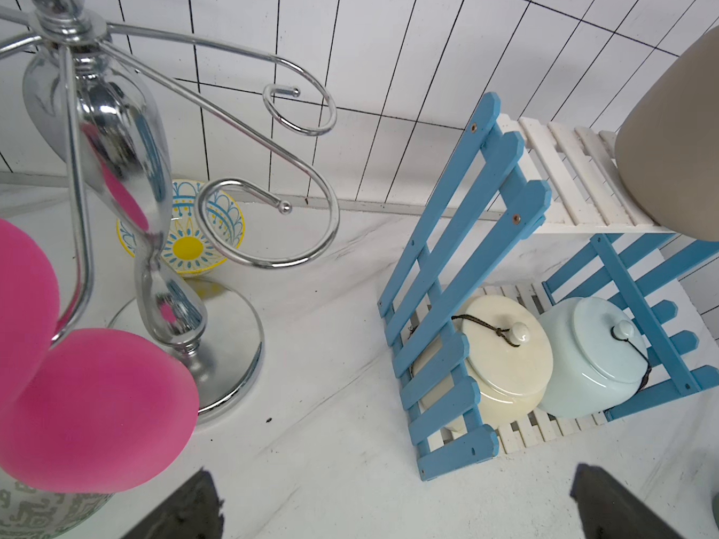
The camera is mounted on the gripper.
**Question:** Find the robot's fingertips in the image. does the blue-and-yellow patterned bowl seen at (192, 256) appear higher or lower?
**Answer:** In the image, the blue-and-yellow patterned bowl seen at (192, 256) appears higher than the robot's fingertips.

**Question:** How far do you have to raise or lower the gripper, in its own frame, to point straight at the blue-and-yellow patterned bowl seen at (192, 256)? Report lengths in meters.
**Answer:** Move the gripper 0.079 m down.

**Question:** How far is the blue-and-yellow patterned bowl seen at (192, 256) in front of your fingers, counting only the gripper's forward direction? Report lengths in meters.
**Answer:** Around 0.324 m to go.

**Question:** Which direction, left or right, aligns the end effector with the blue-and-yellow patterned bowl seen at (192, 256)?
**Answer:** Left, no doubt.

